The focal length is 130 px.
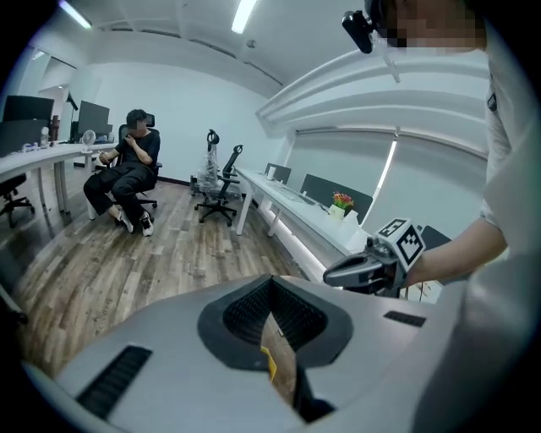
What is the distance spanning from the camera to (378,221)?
0.963 metres

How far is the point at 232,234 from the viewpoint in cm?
157.8

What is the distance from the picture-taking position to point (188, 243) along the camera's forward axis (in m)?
1.142

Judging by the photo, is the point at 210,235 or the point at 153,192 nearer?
the point at 210,235

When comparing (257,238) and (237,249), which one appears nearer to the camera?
(237,249)

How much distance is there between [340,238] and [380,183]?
0.971 m

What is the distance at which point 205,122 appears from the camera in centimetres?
213.1

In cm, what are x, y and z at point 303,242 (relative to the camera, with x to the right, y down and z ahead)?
(47.2, 40.6, 177.0)

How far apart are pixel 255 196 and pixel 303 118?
1.968 m

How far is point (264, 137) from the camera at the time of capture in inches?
108.72

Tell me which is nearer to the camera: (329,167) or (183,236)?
(183,236)

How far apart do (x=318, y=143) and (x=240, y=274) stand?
6.593ft

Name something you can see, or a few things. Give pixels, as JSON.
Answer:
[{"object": "seated person", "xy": [131, 173]}]

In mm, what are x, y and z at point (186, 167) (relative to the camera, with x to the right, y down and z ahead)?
(-1813, -1010, 2363)

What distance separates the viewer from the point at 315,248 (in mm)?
1574

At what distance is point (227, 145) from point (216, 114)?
0.700 m

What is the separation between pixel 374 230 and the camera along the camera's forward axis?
3.206ft

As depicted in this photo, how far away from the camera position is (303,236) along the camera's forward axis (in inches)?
70.33
